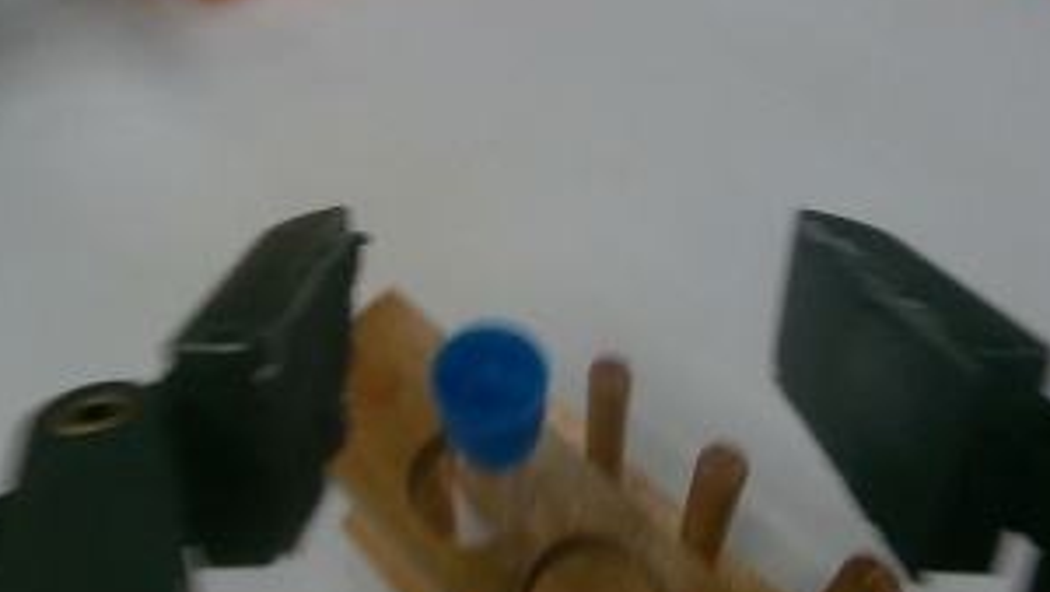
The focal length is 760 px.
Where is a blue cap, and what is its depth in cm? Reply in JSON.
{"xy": [491, 373], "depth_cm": 10.3}
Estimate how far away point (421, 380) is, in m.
0.150
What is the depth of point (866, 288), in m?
0.079
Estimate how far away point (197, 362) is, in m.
0.067
